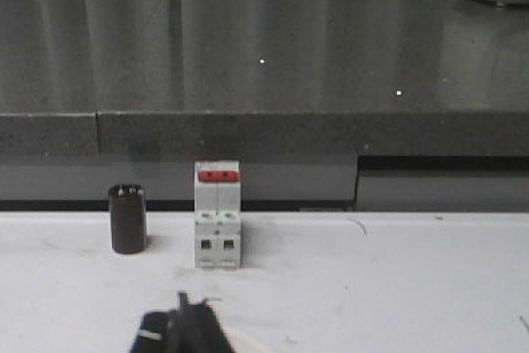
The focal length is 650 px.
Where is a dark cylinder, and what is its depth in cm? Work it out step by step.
Position in the image: (127, 204)
Endpoints: (126, 184), (129, 253)
Apparent size = sqrt((129 - 126)^2 + (253 - 184)^2) = 69 px
Actual size ≈ 5.7 cm
Distance from the camera = focal length * actual size / apparent size = 650 * 5.7 / 69 = 53.7 cm
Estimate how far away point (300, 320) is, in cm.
45.3
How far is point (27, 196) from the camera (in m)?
0.618
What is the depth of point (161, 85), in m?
0.638
